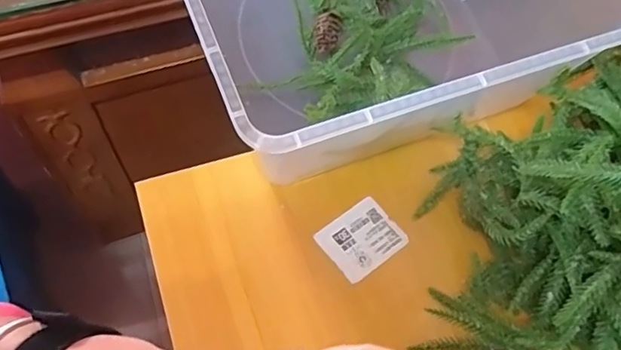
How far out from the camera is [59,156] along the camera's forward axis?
706 millimetres

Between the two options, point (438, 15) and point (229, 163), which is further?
point (438, 15)

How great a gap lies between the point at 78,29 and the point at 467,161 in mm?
383

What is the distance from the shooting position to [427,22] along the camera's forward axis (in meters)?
0.508

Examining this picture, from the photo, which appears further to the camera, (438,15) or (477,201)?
(438,15)

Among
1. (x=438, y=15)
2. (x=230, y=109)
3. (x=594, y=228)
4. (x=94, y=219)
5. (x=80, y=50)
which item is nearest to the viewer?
(x=230, y=109)

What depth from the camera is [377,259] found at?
41.7 cm

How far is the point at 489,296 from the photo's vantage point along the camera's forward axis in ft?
1.278

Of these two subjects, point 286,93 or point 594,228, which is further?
point 286,93

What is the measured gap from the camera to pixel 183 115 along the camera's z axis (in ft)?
2.412

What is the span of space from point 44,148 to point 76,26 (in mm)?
222

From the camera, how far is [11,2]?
0.491 meters

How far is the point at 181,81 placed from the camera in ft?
2.233

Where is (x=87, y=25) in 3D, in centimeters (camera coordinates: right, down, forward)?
(-21.4, -14.4, 53.2)

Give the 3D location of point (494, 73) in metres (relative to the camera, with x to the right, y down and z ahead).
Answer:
(0.112, -0.062, 0.337)

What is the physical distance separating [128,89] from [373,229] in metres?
0.378

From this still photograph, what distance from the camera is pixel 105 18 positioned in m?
0.533

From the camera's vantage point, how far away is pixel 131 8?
0.535 m

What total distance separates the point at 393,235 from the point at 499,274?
0.082m

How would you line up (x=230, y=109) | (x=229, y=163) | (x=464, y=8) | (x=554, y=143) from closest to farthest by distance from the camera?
(x=230, y=109) < (x=554, y=143) < (x=229, y=163) < (x=464, y=8)

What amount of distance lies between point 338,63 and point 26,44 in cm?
31.0

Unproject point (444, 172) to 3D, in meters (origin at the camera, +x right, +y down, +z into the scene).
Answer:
(0.106, -0.002, 0.439)

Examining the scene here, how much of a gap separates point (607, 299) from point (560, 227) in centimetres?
5.7
